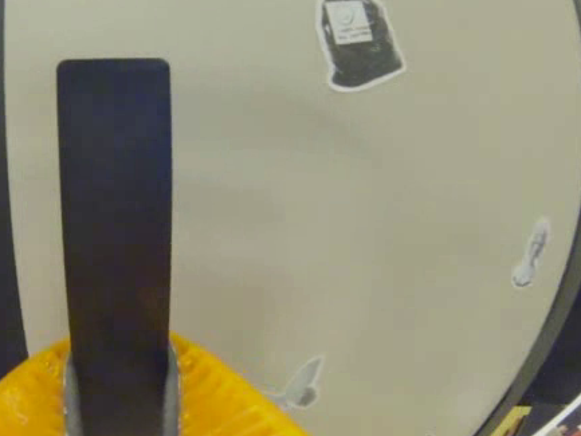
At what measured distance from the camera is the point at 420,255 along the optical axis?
19.8 centimetres

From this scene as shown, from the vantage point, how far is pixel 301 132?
167 millimetres

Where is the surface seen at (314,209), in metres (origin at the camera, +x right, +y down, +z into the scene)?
(0.010, -0.003, 0.174)

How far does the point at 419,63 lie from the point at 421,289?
0.11 metres

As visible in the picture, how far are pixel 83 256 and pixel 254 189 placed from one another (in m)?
0.08

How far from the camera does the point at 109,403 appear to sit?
4.48 inches

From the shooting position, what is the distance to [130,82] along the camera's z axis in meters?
0.10

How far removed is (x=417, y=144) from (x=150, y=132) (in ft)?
0.41

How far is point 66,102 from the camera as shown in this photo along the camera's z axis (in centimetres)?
9.4

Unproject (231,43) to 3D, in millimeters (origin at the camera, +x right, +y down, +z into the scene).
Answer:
(-18, -74, 150)

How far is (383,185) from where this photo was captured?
7.22 inches

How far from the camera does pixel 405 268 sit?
0.20 meters

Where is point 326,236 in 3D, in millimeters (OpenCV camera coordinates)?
(15, 9, 179)

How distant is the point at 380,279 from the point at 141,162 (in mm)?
128

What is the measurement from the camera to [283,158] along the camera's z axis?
6.55 inches

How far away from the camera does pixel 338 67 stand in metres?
0.17

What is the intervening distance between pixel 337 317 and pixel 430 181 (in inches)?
3.07
